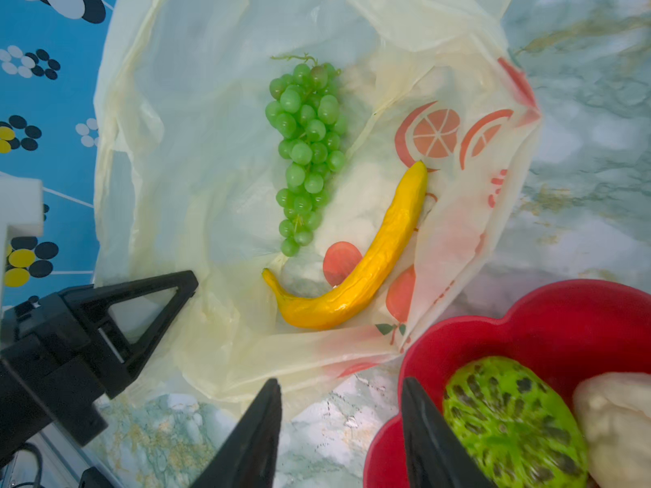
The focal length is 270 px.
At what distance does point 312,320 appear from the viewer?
0.243m

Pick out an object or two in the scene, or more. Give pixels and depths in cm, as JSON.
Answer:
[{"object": "green netted ball", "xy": [514, 422], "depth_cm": 14.2}, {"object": "curved yellow banana", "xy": [375, 261], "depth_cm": 22.2}, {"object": "cream garlic-like bulb", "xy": [645, 426], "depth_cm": 11.7}, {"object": "red flower-shaped plate", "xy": [561, 312], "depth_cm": 16.1}]

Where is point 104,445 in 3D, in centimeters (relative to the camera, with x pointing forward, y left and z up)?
(39.5, 30.0, -25.7)

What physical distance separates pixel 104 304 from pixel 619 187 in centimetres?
35.8

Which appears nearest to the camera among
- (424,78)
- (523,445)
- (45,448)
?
(523,445)

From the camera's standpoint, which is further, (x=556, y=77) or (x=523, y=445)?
(x=556, y=77)

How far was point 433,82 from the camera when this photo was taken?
0.818 feet

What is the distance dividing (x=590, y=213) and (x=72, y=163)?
2.252ft

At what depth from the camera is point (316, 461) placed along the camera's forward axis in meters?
0.255

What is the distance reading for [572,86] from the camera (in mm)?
200

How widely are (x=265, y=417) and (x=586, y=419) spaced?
17.4cm

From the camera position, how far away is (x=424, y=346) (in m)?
0.182

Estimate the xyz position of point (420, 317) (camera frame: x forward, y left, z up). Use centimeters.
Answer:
(17.6, -6.3, -4.5)

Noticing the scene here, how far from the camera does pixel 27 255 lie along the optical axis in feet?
1.502

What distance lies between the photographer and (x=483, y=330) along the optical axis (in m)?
0.170

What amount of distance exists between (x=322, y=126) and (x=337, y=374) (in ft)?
0.638

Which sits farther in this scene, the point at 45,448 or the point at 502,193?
the point at 45,448

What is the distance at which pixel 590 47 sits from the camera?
7.75 inches
